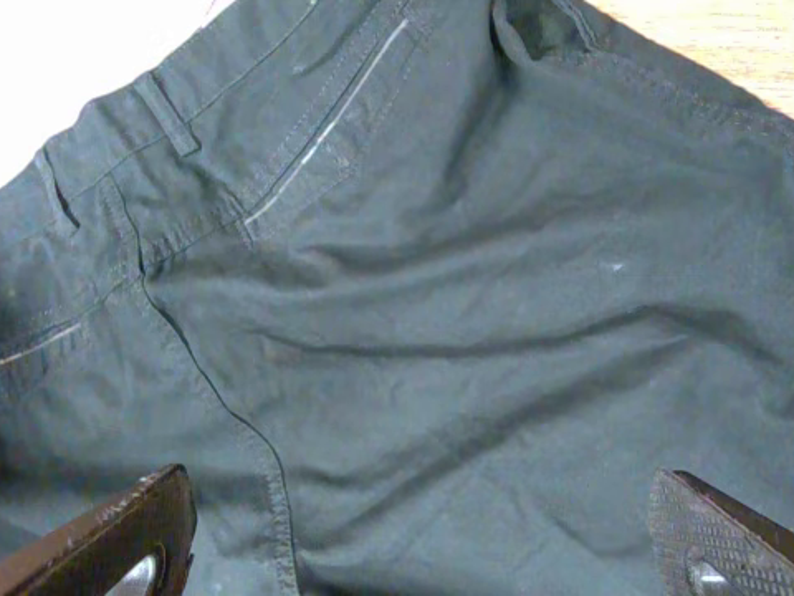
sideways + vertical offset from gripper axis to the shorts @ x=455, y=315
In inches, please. right: 0.4 inches, down: 1.7 inches
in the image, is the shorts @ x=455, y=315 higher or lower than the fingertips higher
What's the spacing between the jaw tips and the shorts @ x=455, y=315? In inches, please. 6.4 inches
